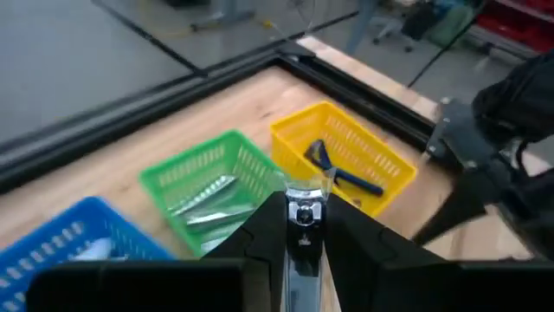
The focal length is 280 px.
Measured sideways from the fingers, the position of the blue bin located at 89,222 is 16 cm to the left.
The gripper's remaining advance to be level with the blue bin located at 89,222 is 9 cm.
